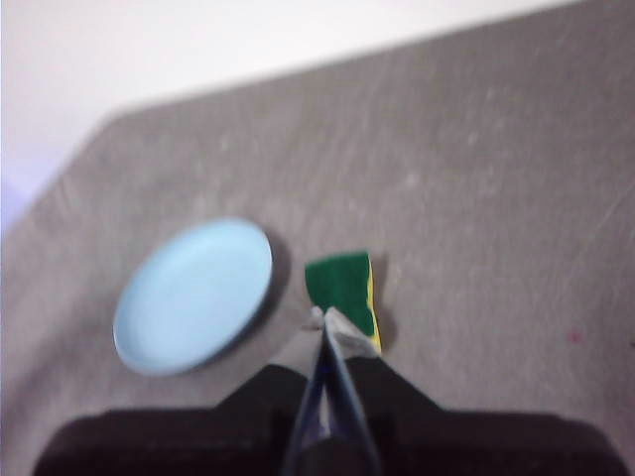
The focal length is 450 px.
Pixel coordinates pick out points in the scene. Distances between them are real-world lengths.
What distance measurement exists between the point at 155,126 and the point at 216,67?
0.17 meters

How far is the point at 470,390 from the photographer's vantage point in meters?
0.35

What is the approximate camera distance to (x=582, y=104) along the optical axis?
0.49m

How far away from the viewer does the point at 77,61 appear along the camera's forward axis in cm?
94.8

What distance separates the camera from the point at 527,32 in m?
0.61

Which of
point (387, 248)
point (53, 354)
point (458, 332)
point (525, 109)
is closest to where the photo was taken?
point (458, 332)

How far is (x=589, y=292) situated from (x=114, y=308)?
20.85 inches

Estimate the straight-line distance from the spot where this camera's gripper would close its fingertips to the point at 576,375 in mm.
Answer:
273

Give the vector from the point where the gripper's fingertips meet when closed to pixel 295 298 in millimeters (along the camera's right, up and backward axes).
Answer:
(-32, -40, -336)

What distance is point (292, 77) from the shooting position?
31.80 inches

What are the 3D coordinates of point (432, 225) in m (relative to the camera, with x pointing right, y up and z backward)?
(0.110, 0.011, -0.462)

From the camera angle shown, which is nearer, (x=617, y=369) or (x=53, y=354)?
(x=617, y=369)

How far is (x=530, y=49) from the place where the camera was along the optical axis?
0.58 m

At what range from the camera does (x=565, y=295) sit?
1.194 feet

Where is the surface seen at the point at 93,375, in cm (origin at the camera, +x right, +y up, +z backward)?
(-26.4, -15.9, -51.3)

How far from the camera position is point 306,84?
768 mm

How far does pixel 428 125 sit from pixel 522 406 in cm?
35.8

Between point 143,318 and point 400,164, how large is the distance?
1.159ft

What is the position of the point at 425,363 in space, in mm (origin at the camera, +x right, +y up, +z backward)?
(83, -106, -374)

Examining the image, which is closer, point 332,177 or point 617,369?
point 617,369

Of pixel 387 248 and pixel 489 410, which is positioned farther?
pixel 387 248

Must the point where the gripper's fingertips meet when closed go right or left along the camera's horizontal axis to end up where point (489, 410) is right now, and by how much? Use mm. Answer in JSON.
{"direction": "right", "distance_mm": 121}

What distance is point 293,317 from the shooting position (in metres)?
0.46

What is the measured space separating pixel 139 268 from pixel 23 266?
0.895ft

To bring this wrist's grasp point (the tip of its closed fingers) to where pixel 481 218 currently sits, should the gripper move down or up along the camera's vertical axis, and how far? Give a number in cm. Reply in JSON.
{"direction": "up", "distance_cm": 4.4}

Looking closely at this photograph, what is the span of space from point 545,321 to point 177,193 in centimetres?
54.4

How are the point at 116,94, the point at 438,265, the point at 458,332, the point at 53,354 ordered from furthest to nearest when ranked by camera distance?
the point at 116,94
the point at 53,354
the point at 438,265
the point at 458,332
